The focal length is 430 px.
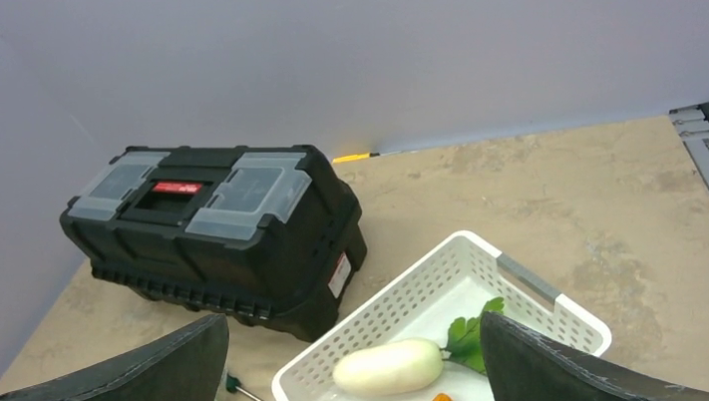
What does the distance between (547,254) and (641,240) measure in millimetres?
113

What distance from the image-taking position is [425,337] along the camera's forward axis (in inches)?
21.06

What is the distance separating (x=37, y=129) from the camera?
871 mm

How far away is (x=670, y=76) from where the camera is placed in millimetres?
655

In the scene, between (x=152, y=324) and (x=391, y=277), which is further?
(x=152, y=324)

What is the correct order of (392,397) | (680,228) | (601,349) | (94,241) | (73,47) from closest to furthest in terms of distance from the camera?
(601,349) → (392,397) → (680,228) → (94,241) → (73,47)

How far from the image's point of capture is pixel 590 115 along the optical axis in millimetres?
724

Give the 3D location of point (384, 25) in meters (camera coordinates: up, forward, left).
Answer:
(0.271, 0.679, -0.046)

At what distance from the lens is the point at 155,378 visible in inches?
3.58

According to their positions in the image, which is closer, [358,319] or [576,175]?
[358,319]

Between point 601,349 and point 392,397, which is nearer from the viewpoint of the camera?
point 601,349

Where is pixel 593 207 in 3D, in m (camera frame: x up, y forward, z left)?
(-0.011, 0.599, -0.334)

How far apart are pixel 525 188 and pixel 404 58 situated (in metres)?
0.283

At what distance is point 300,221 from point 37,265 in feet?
2.172

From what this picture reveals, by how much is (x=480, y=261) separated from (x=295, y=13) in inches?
18.62

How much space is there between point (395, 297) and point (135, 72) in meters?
0.666

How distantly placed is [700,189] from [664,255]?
0.126 metres

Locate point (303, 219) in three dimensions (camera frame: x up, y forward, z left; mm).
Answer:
(-23, 509, 60)

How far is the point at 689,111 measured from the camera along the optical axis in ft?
2.235

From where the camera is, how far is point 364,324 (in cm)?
51.3

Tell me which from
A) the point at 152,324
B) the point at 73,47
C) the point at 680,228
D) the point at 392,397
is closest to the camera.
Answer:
the point at 392,397

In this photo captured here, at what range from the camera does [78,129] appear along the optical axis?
95.5cm

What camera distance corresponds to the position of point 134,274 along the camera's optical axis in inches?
24.54
